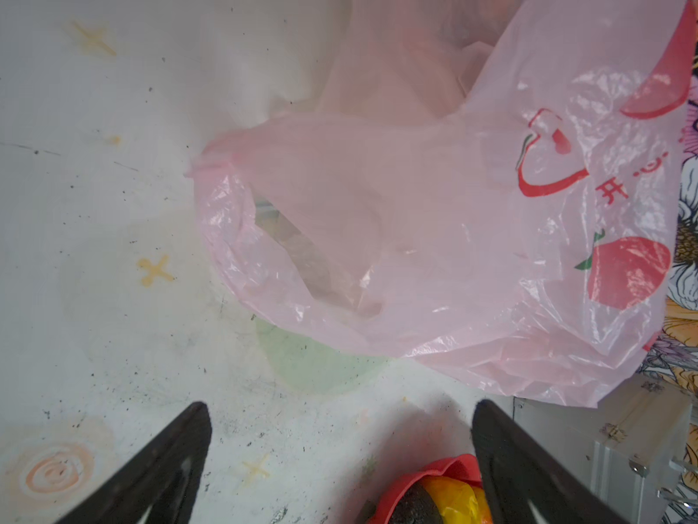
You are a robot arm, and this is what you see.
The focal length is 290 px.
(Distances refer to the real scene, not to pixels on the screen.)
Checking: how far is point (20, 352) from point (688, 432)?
86.2 centimetres
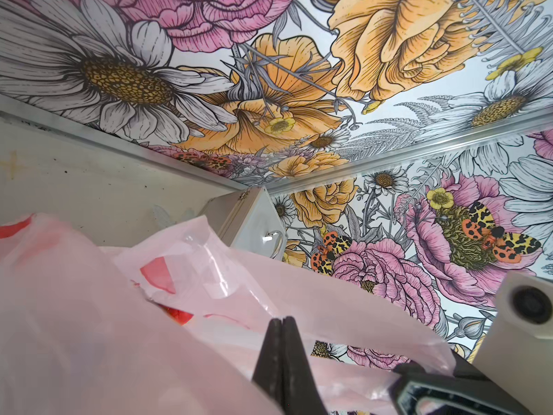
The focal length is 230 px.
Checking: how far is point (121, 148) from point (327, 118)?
39.5 centimetres
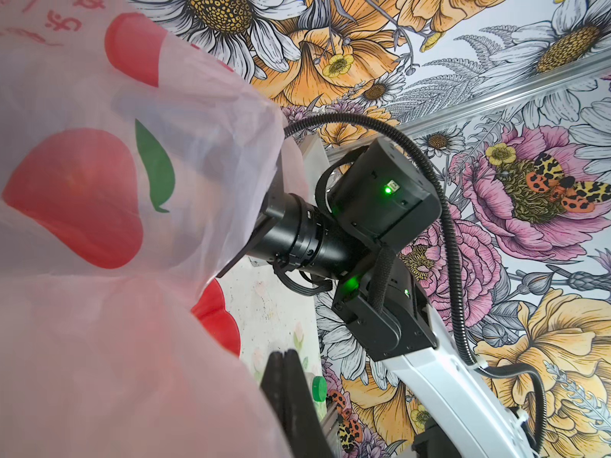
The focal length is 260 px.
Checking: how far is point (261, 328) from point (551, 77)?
89.8 centimetres
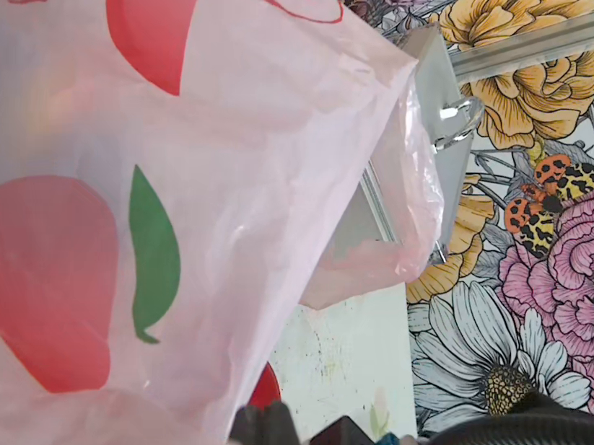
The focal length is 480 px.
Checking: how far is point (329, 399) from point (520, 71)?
59.8 centimetres
